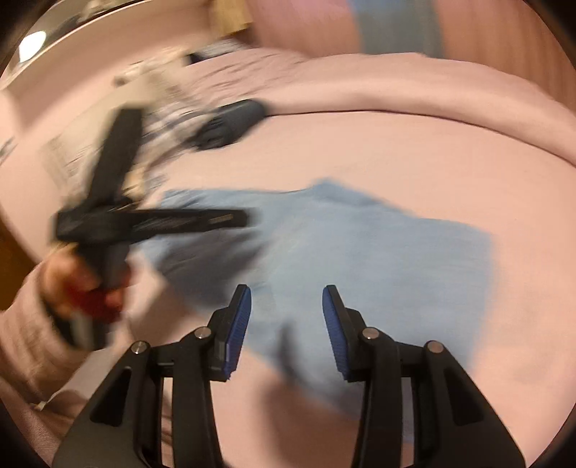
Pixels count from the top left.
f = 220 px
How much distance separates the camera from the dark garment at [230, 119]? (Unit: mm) around 532 millimeters
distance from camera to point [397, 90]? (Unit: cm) around 38.4 centimeters
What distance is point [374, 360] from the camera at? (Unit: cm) around 6.2 centimeters
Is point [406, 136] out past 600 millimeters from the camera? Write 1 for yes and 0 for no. 0
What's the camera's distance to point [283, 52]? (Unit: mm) around 961 millimeters
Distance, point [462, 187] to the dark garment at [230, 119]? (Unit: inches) around 21.9 inches
